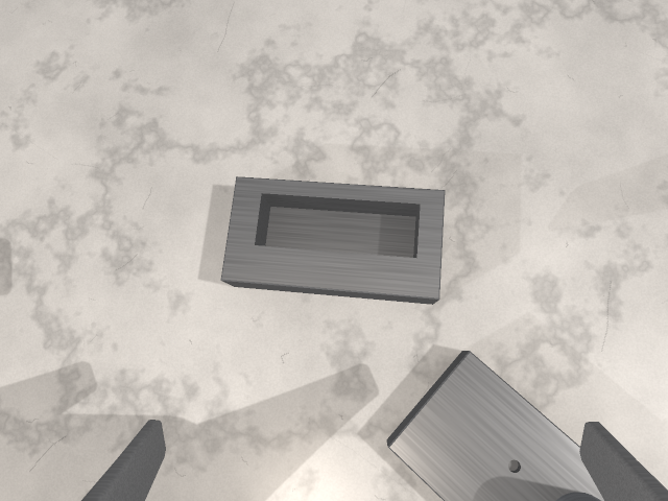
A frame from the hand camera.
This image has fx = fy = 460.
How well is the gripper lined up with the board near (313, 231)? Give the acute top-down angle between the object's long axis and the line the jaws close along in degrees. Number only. 6
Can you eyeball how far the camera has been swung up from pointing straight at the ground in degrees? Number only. 13
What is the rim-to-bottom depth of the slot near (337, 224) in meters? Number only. 0.018
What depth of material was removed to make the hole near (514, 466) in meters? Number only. 0.003
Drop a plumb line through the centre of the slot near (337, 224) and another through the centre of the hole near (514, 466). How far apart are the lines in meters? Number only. 0.109
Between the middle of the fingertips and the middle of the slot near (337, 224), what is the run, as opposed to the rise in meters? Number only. 0.072
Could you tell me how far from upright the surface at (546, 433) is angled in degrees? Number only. 90
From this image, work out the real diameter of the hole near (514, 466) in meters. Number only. 0.004
